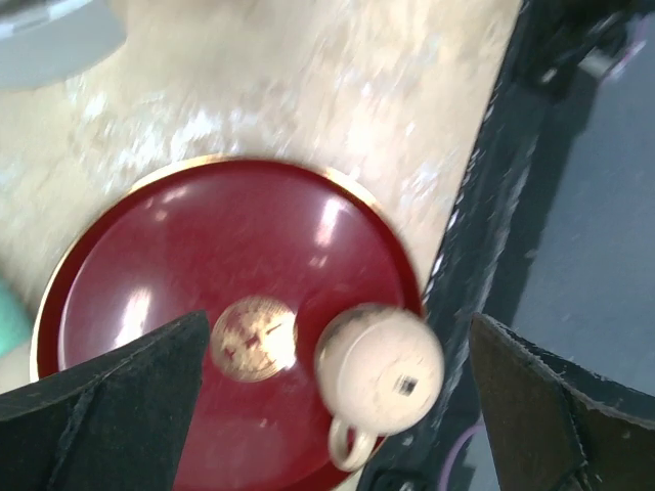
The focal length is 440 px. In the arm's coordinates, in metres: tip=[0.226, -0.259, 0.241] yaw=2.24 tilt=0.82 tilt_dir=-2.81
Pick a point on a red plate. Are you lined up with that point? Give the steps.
Red plate: at (257, 237)
Going straight down, the gripper lands at: (256, 258)
Gap right in the image: about 0.001 m
Gap up in the image: about 0.017 m
Image right, in the arm's axes = (cos(yaw), sin(yaw)) = (cos(2.24), sin(2.24)) = (-0.620, 0.784)
Image up, in the arm's axes = (-sin(yaw), cos(yaw)) = (-0.784, -0.620)
Move = gap right * image right + gap up * image up = 0.001 * (-0.620, 0.784) + 0.017 * (-0.784, -0.620) = (-0.014, -0.010) m
Target = tip + move = (0.226, -0.259) + (-0.014, -0.010) = (0.212, -0.269) m
Length of the move = sqrt((-0.014)^2 + (-0.010)^2) = 0.017 m
Lined up (within 0.02 m)? 0.017 < 0.02, so yes
